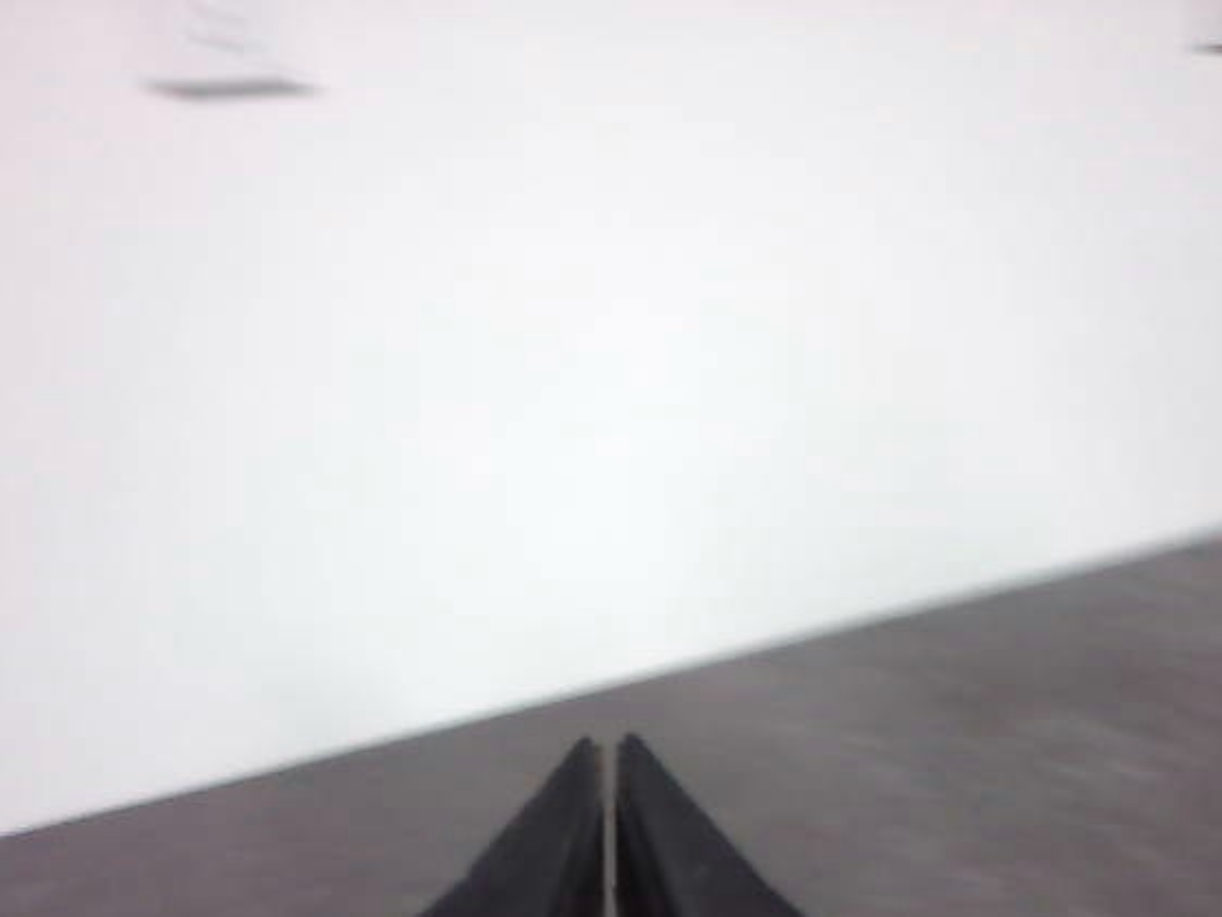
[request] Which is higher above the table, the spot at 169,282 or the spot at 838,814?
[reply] The spot at 169,282.
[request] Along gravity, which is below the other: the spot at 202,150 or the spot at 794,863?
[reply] The spot at 794,863.
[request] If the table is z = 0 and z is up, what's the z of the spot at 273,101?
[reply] 0.457m.
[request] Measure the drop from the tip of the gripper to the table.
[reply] 0.338m.
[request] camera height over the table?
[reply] 0.408m.
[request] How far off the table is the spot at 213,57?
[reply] 0.482m.
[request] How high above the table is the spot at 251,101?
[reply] 0.457m.
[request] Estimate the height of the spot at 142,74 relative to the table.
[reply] 0.474m.
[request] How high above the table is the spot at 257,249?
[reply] 0.371m.
